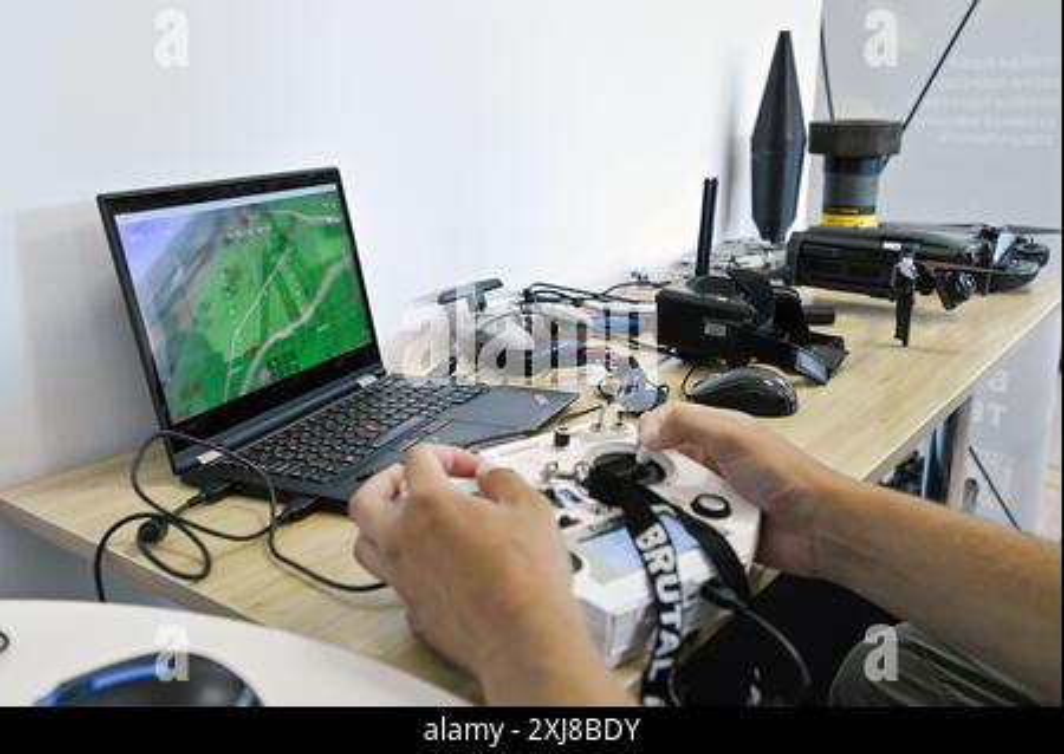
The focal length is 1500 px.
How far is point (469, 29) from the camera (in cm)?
145.4
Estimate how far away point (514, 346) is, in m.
1.39
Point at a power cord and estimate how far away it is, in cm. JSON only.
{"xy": [197, 530], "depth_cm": 103.5}
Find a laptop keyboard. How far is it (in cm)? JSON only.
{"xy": [355, 429], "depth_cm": 117.8}
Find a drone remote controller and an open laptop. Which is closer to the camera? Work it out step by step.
Drone remote controller: pixel (608, 533), depth ≈ 94.5 cm
Open laptop: pixel (280, 339), depth ≈ 120.1 cm
Depths: 94.5 < 120.1
Answer: drone remote controller
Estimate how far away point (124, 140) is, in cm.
114.8
